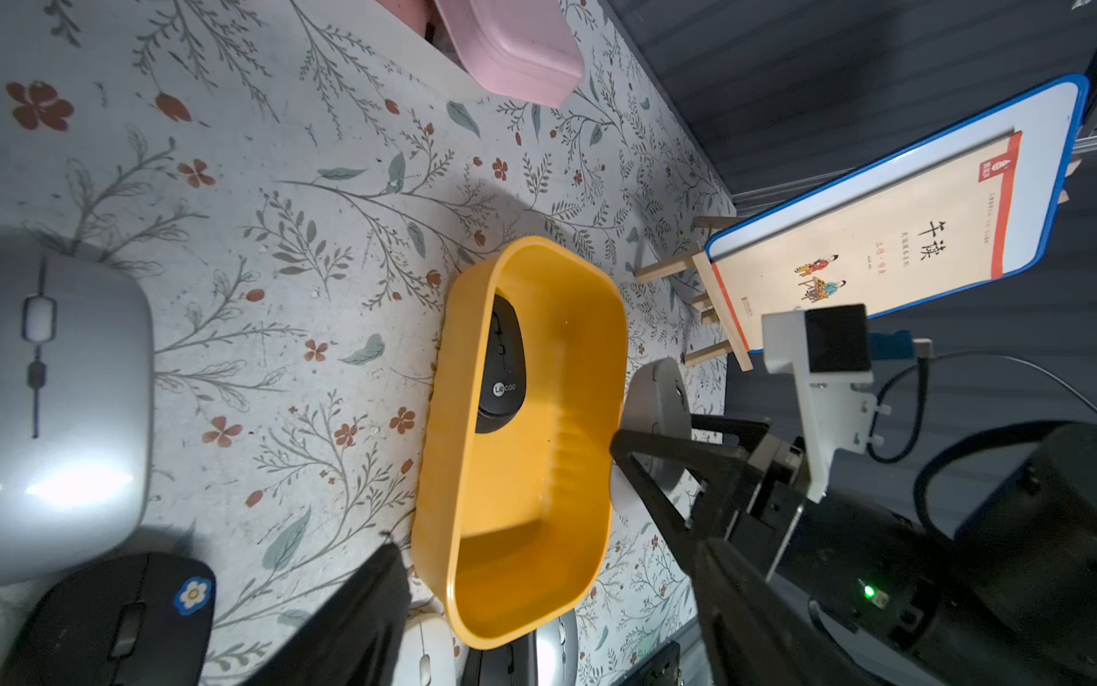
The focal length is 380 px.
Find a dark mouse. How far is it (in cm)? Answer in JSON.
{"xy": [504, 355], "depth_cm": 27.6}
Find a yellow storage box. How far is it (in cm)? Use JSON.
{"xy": [512, 506], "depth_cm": 32.3}
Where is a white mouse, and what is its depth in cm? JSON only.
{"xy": [424, 663], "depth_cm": 24.0}
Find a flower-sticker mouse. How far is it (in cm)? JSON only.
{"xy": [192, 596], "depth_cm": 16.4}
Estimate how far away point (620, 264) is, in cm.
45.1
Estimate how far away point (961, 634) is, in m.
0.152
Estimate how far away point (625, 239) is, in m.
0.459
